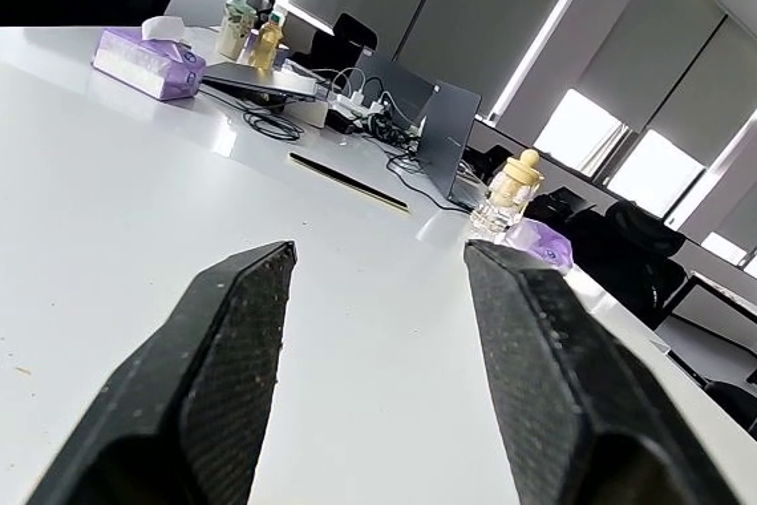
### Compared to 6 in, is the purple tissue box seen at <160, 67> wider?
No.

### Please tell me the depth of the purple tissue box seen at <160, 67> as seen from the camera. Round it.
About 54 cm.

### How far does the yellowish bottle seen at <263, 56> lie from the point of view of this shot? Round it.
About 109 cm.

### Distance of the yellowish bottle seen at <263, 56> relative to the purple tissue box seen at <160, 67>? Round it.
About 60 cm.

